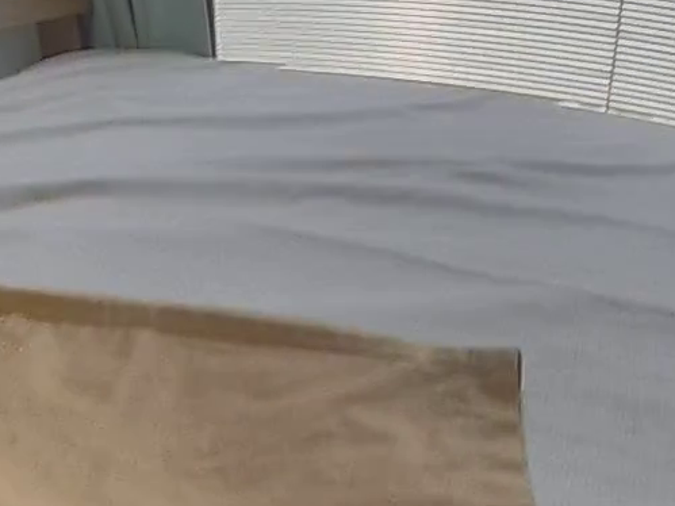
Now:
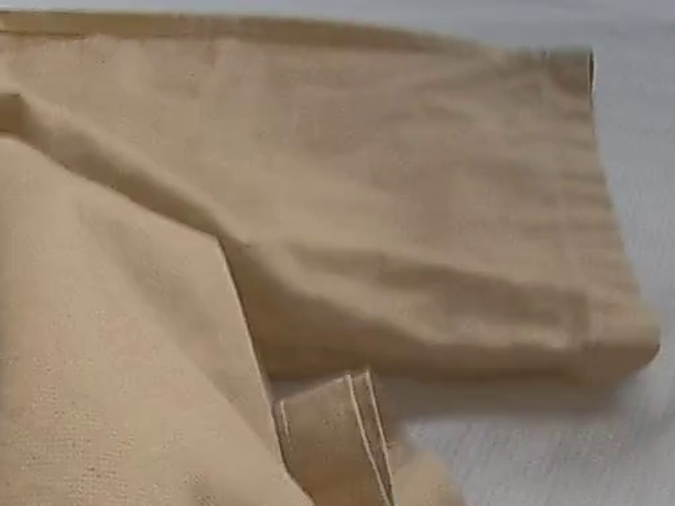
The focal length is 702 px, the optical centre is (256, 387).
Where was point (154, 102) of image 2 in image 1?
[62, 407]
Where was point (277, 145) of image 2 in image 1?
[187, 473]
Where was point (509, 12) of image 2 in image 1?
[434, 294]
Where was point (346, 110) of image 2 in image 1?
[262, 429]
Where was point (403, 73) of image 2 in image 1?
[323, 381]
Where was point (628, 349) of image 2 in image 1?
out of view
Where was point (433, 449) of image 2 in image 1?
out of view
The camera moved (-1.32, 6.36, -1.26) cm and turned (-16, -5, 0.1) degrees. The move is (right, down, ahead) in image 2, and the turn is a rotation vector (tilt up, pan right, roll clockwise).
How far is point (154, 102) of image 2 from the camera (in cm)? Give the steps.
In image 1: (62, 407)
Lens distortion: too large to triangulate
Depth ≈ 35.1 cm
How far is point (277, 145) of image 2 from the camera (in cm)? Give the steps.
In image 1: (187, 473)
Lens distortion: too large to triangulate
Depth ≈ 31.4 cm
